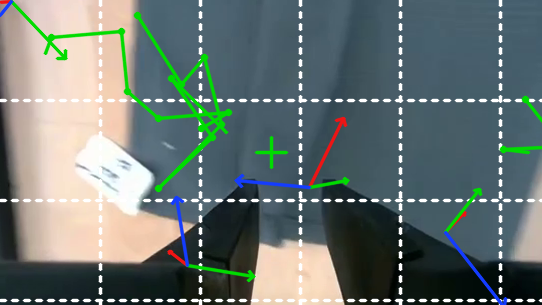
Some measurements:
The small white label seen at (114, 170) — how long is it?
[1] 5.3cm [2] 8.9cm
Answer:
1
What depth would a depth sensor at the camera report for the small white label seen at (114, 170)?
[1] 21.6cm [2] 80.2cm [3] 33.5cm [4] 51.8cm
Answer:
1
